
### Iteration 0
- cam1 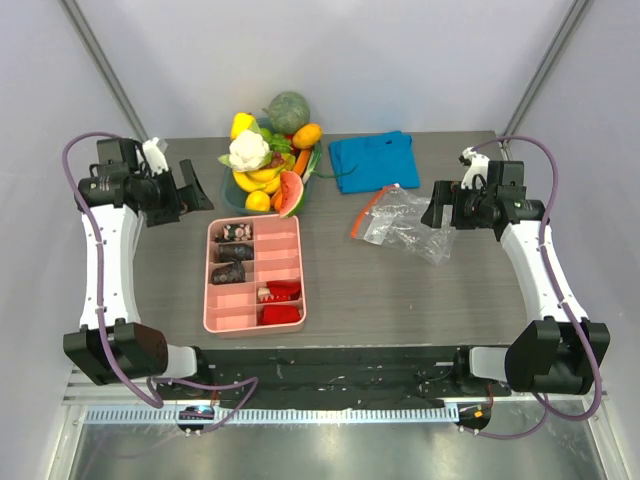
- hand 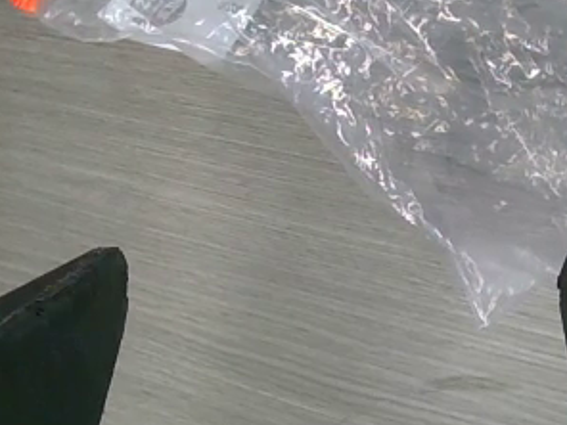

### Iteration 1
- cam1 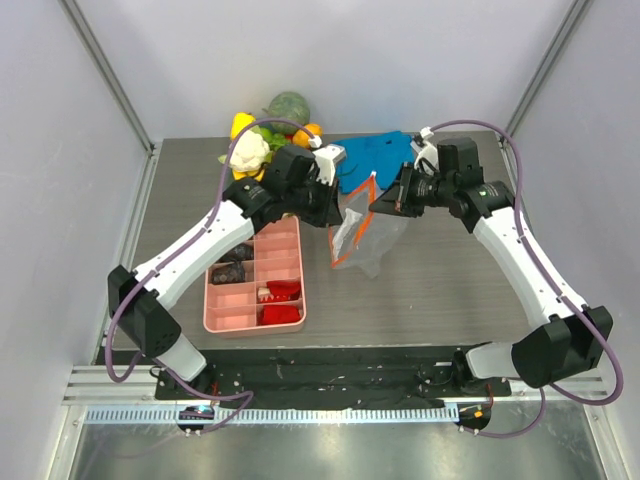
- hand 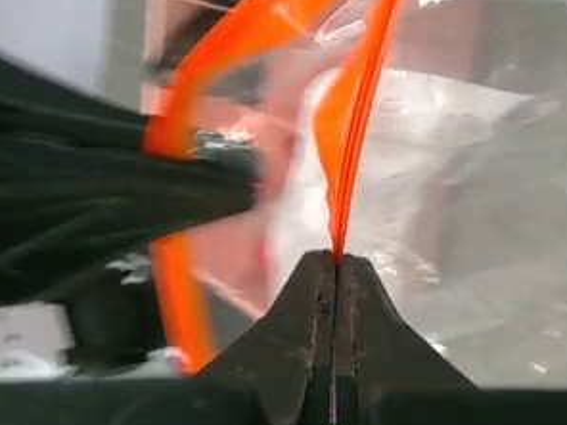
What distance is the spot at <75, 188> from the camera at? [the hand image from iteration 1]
192 mm from the camera.
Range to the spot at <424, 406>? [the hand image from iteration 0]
It's about 334 mm away.
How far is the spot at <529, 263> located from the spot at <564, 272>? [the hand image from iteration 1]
roughly 21 mm
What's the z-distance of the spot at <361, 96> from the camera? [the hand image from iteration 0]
That's 322 mm.
